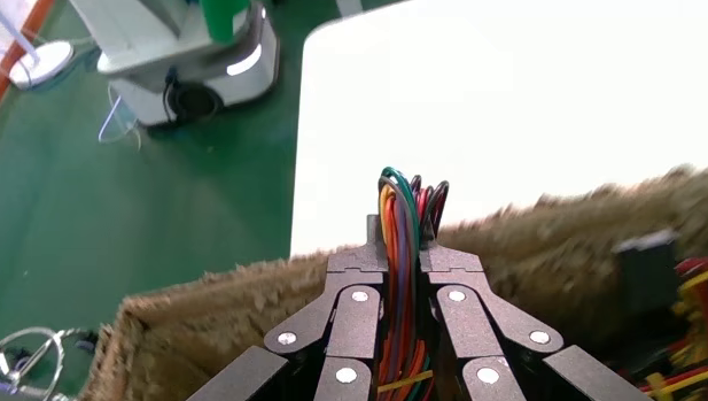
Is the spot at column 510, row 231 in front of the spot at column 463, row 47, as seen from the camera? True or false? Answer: true
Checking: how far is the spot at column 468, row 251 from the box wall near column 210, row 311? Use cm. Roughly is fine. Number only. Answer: 11
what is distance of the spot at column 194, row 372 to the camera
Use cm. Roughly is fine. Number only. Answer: 23
